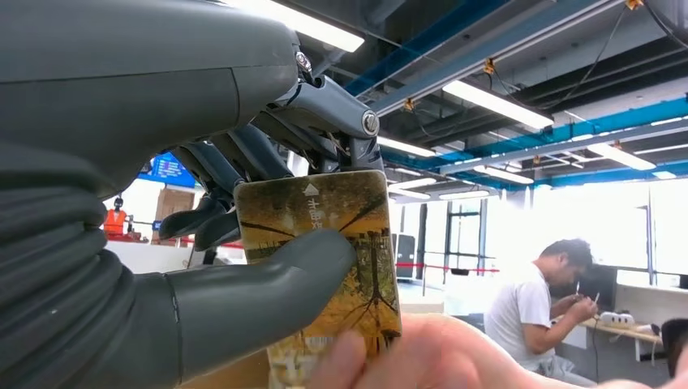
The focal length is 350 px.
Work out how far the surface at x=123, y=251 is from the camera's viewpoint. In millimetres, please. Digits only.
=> 1431
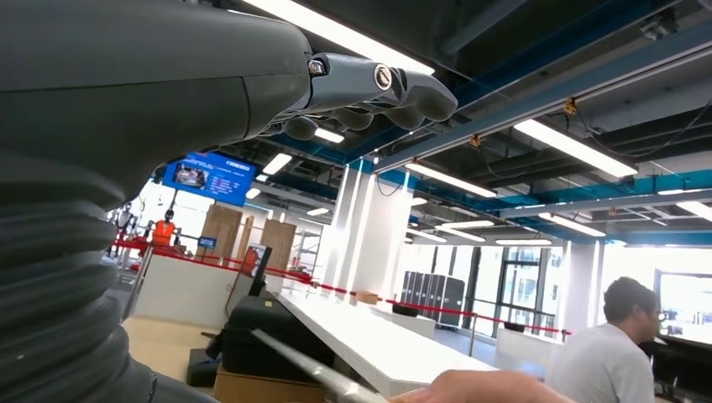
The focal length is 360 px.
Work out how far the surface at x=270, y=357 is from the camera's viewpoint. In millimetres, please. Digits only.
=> 630
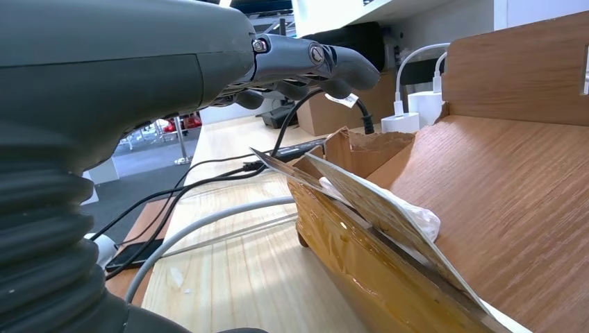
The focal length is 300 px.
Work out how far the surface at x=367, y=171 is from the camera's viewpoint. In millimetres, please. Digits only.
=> 238
